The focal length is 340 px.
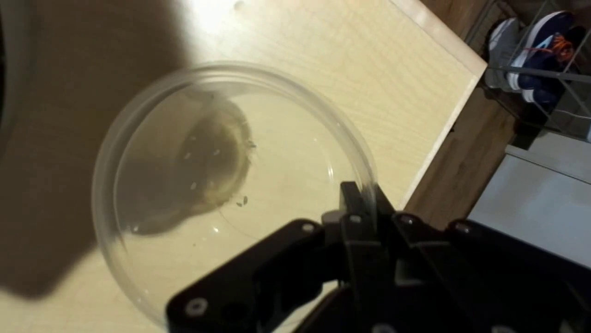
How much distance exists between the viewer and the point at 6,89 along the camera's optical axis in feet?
0.758

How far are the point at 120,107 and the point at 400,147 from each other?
304mm

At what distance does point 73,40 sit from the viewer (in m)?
0.240

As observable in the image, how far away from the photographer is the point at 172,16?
10.26 inches

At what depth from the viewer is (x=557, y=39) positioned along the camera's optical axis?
1269mm

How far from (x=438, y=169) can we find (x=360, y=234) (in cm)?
176.9

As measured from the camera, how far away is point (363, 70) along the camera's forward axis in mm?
349

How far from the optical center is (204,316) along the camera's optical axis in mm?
81

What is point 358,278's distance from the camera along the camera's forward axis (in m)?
0.088

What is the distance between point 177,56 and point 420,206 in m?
1.740

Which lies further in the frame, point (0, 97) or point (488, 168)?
point (488, 168)

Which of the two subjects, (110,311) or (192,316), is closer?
(192,316)

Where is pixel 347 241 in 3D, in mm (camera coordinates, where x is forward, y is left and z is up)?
(108, -16, -23)

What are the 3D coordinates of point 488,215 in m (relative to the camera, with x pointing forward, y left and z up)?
(1.859, -1.042, -0.262)

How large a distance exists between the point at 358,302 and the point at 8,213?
30.5cm

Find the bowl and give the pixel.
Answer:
(105,185)

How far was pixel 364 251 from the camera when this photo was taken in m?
0.099

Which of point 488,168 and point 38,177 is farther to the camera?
point 488,168
